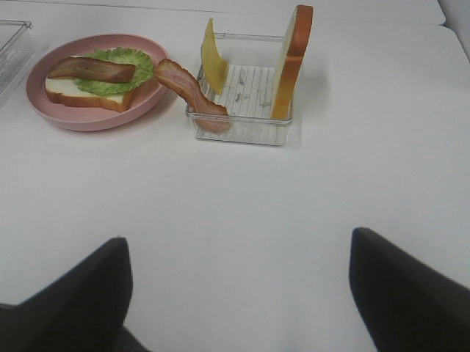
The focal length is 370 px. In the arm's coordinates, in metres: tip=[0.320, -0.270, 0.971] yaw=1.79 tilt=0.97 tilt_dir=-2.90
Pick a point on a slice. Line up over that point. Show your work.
Slice: pixel (296, 38)
Spot straight below the gripper: below the image
Gap right in the image ≈ 0.073 m
Gap up in the image ≈ 0.317 m
Image right, in the arm's axes = (cos(yaw), sin(yaw)) = (cos(1.79), sin(1.79)) = (-0.217, 0.976)
Image up, in the arm's axes = (-sin(yaw), cos(yaw)) = (-0.976, -0.217)
Move = gap right × image right + gap up × image up = 0.073 × (-0.217, 0.976) + 0.317 × (-0.976, -0.217) = (-0.325, 0.002) m
Target = tip + move = (0.320, -0.270) + (-0.325, 0.002) = (-0.005, -0.268) m
Length of the move = √((-0.325)² + 0.002²) = 0.325 m
Lined up before the move (within 0.02 m)? 0.325 ≥ 0.02, so no
